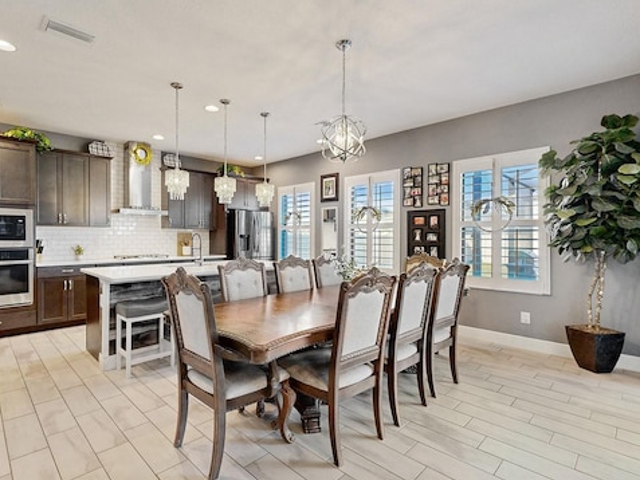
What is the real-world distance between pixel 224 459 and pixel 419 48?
315cm

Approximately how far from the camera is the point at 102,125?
458 centimetres

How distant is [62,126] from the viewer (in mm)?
4600

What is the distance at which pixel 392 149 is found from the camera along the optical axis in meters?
5.28

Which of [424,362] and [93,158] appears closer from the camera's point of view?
[424,362]

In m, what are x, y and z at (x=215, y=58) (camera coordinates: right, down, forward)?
(-0.87, -1.49, 2.94)

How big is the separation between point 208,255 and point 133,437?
15.0 feet

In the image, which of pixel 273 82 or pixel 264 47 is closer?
pixel 264 47

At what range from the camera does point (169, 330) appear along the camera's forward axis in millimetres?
3545

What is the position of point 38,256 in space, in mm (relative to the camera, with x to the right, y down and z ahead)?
(-3834, 226, 4660)

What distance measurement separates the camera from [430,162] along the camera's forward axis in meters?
4.89

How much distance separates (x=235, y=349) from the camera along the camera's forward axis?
191 centimetres

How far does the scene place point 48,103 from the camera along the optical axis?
381cm

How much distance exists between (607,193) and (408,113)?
2.09 meters

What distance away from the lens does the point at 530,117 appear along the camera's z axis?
4142mm

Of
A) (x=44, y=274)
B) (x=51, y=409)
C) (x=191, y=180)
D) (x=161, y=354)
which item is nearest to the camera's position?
(x=51, y=409)

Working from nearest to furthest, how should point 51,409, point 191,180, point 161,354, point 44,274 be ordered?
point 51,409 → point 161,354 → point 44,274 → point 191,180

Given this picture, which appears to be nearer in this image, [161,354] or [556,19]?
[556,19]

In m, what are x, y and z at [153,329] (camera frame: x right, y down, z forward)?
(-1.65, 0.88, 3.49)

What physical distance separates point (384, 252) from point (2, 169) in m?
4.98

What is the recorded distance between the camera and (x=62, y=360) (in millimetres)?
3414

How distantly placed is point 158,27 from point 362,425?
3.07 meters

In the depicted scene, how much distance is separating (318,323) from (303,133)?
364 cm
